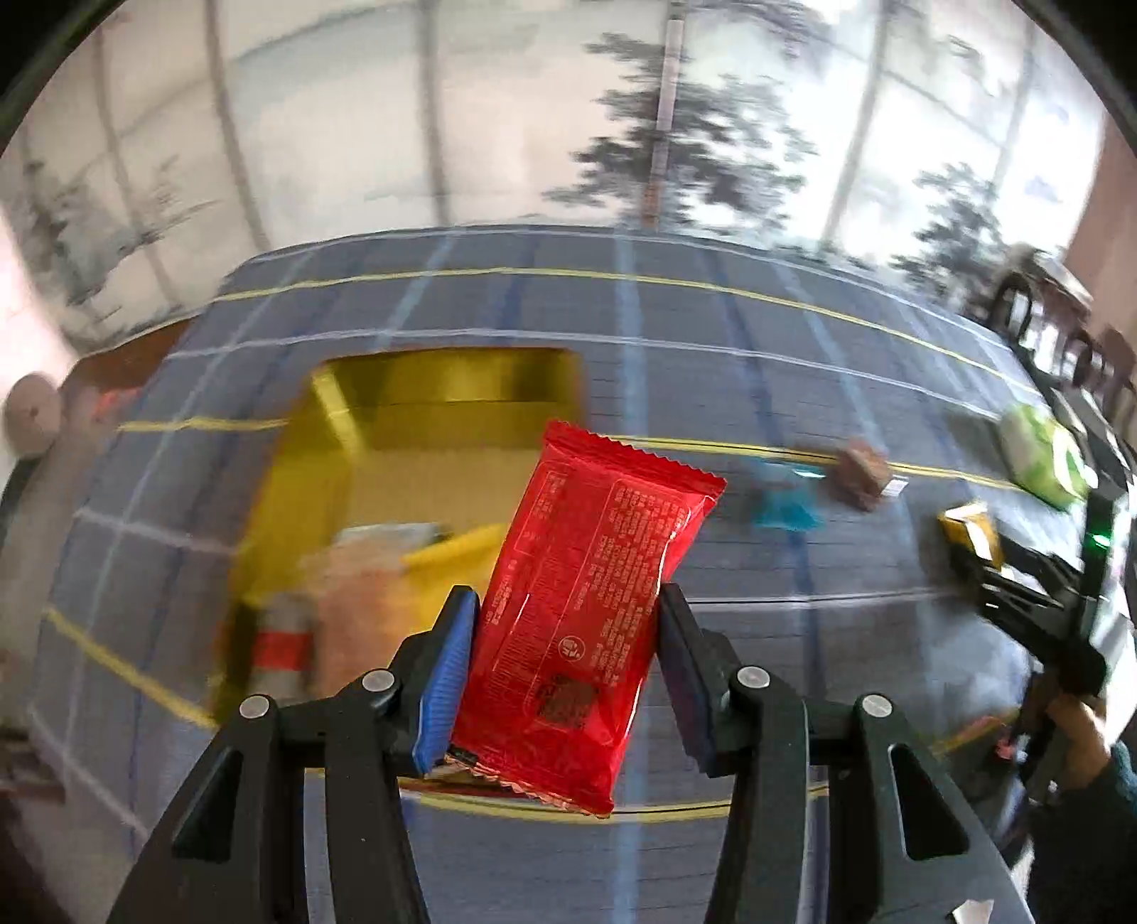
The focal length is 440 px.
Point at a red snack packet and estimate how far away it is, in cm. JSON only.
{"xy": [605, 521], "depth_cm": 12.3}
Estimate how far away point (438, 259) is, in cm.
42.3
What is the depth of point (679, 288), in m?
0.395
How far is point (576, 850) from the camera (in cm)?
14.7
